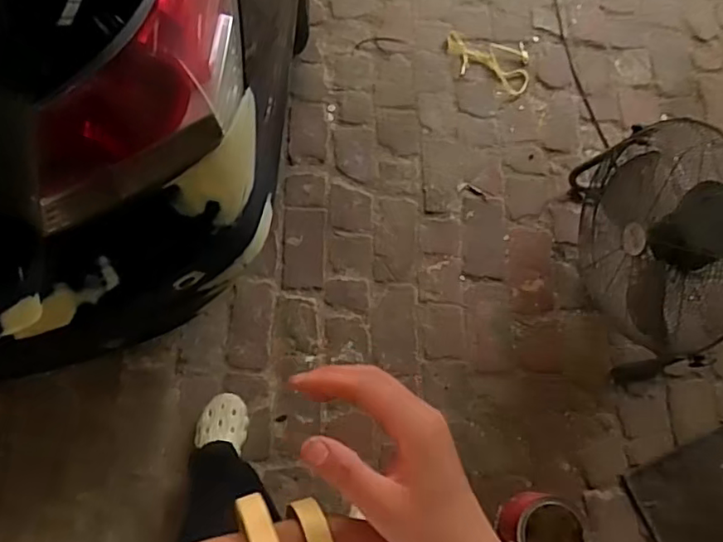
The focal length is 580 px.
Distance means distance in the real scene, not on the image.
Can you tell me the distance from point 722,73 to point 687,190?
80.3 centimetres

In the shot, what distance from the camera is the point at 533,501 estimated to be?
50.46 inches

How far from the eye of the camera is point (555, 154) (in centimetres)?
164.3

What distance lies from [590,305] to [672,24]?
955 mm

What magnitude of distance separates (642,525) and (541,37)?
1.337 metres

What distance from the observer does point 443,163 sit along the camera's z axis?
160.4 cm

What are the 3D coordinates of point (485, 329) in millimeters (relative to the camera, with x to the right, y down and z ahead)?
(311, 147, 1461)

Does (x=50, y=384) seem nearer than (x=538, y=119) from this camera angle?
Yes

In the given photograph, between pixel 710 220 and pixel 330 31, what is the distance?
1.122 metres

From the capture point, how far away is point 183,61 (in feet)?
2.227

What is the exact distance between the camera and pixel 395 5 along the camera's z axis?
5.720 ft

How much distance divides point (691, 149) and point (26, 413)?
1.621 m

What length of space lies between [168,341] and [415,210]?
2.350 feet

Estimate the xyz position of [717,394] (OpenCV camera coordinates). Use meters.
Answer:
(0.895, 0.311, 1.470)

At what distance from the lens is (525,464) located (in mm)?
1411

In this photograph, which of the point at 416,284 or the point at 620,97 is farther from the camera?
the point at 620,97

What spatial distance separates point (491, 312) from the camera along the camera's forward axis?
146.8 cm

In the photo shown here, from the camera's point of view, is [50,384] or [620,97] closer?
[50,384]

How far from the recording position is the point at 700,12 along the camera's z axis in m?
1.805

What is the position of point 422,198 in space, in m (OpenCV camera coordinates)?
(0.164, -0.195, 1.566)

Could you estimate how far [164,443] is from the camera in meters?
1.406
